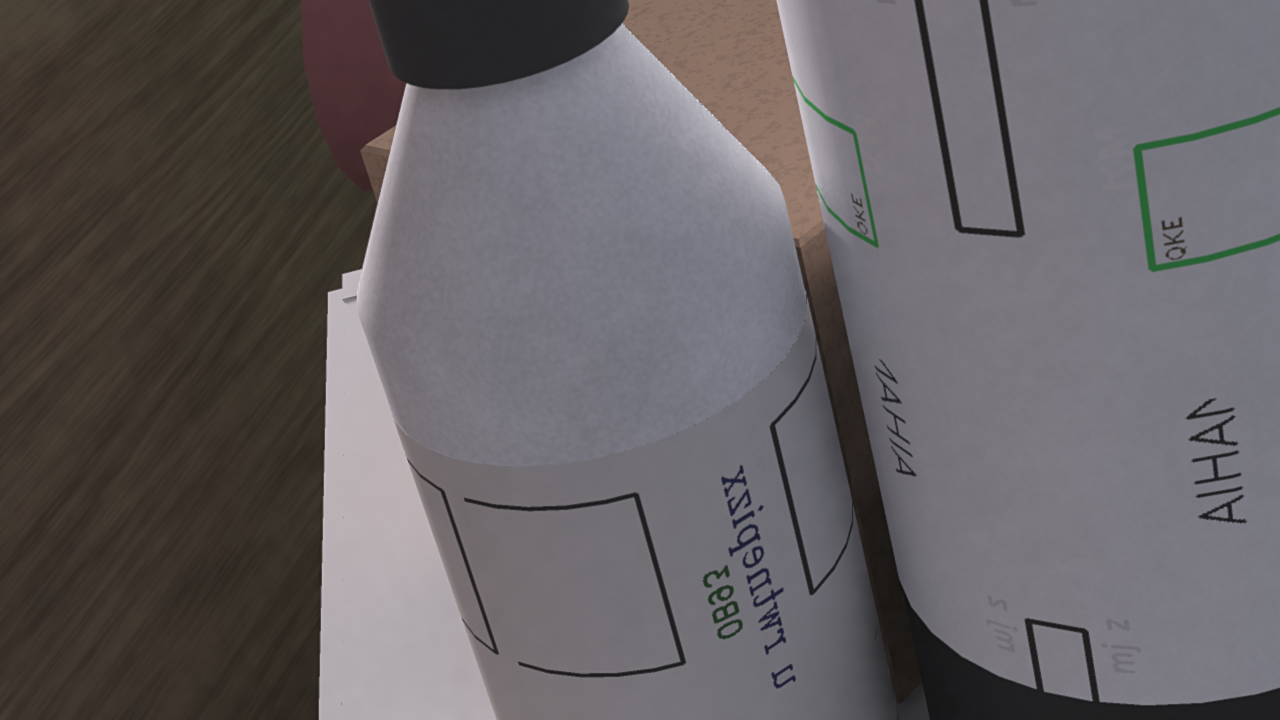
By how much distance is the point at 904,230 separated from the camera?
0.826ft

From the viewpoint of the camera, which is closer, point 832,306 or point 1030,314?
point 1030,314

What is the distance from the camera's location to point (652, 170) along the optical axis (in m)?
0.262

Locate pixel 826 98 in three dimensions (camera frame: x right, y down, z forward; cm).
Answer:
(2.1, -3.0, 25.3)

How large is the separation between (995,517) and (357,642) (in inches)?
6.18

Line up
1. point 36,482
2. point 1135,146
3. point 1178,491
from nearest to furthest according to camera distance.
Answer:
point 1135,146
point 1178,491
point 36,482

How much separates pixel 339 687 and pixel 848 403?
115mm

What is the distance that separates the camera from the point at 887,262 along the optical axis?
25.8cm

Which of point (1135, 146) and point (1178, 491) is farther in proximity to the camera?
point (1178, 491)

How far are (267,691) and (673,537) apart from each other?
887 mm

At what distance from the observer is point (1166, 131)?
231 mm

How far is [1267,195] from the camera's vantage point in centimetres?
23.6

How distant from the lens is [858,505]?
1.062ft

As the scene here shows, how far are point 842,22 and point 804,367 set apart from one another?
0.054 meters

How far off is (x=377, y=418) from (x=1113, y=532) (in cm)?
22.3

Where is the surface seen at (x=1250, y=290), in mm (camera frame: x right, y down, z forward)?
(67, -8, 242)

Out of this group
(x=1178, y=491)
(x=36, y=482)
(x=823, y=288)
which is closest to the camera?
(x=1178, y=491)

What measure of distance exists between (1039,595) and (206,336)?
0.855m

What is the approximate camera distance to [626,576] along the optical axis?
27.5 cm

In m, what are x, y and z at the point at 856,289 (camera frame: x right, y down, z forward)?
(0.026, -0.009, 0.269)

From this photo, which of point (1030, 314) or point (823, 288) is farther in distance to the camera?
point (823, 288)

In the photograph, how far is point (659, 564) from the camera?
275mm

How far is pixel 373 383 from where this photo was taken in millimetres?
467
